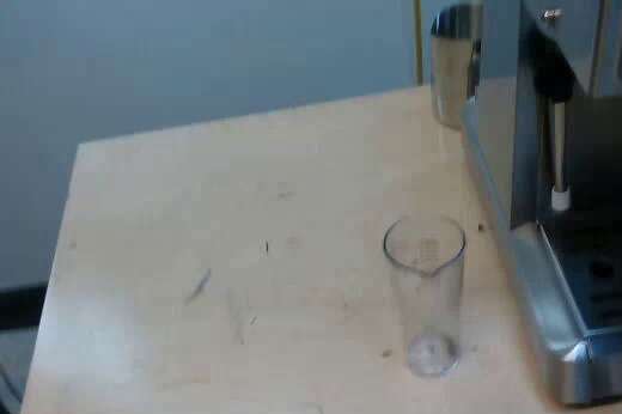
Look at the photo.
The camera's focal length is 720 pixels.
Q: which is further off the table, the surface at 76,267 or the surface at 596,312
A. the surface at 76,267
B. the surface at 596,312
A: B.
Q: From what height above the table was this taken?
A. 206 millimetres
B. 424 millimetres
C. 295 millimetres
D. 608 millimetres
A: B.
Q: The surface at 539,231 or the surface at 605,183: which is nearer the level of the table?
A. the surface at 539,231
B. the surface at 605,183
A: A.
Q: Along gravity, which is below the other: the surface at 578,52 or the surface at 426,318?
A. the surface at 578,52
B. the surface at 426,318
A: B.
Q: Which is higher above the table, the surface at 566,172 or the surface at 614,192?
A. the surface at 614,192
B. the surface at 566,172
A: B.
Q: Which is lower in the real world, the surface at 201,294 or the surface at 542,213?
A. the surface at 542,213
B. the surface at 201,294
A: B.
